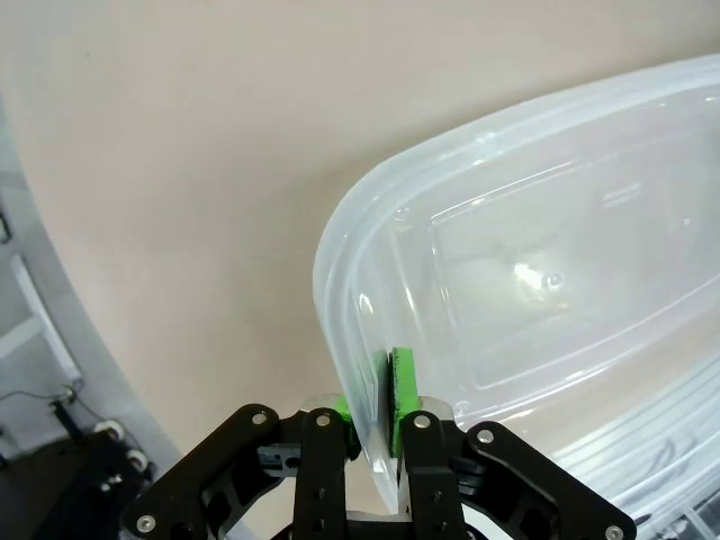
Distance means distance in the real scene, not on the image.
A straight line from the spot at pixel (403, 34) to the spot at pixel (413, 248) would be 112 millimetres long.
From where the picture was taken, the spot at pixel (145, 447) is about 1211 millimetres away.
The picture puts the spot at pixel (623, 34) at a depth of 177 millimetres.
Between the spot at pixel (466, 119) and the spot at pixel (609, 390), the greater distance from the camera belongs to the spot at pixel (609, 390).
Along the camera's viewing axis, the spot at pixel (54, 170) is 189 millimetres out.
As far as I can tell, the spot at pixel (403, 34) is 180 millimetres from the camera.
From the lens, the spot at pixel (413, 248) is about 212 millimetres away.
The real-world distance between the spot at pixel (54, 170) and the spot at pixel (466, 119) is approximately 237 millimetres.
